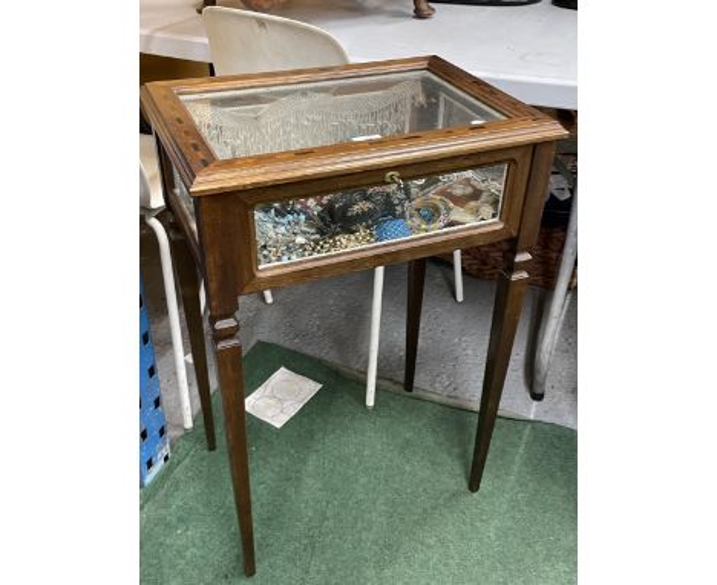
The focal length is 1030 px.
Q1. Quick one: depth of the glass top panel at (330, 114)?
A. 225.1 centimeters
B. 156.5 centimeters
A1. B. 156.5 centimeters

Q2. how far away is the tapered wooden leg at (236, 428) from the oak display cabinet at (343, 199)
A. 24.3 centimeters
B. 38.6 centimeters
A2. B. 38.6 centimeters

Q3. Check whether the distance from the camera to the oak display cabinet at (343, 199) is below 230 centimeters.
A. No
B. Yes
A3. B. Yes

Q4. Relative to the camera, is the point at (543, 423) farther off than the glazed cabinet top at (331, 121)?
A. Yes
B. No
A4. A. Yes

